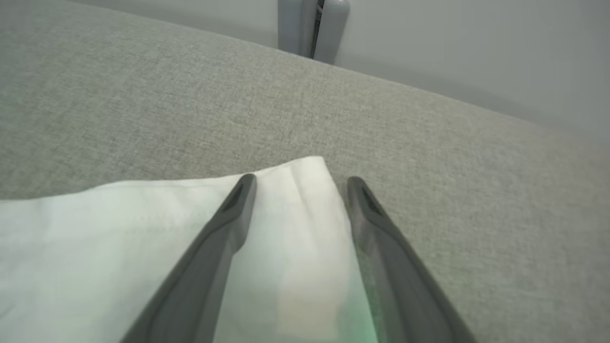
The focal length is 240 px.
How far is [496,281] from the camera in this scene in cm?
9.6

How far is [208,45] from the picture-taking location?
13.6 centimetres

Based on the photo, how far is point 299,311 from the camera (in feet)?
0.266

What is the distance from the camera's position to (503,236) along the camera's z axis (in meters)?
0.105

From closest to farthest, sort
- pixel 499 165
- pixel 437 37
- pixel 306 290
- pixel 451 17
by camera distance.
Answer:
1. pixel 306 290
2. pixel 499 165
3. pixel 451 17
4. pixel 437 37

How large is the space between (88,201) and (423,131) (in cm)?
15.7

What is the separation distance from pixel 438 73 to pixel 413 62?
5.1cm

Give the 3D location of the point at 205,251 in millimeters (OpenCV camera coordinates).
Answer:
(-29, 24, 68)

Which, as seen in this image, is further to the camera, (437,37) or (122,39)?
(437,37)

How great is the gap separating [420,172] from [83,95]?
0.167 m

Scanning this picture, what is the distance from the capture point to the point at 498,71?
37.1 cm

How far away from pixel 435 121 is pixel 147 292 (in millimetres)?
158

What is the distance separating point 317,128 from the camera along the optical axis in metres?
0.117

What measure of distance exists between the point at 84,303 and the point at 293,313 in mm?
69

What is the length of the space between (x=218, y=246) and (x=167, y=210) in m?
0.033

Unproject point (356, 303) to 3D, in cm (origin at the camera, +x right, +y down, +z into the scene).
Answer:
(1.9, 4.9, 8.4)

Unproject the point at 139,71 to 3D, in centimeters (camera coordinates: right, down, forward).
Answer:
(-8.5, -5.0, 11.8)

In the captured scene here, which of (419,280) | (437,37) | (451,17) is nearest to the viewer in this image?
(419,280)

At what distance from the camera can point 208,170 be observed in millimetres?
99

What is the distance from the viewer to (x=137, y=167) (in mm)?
95

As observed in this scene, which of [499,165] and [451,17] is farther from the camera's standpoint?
[451,17]

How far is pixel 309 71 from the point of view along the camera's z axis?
0.454 feet

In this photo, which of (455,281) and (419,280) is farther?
(455,281)
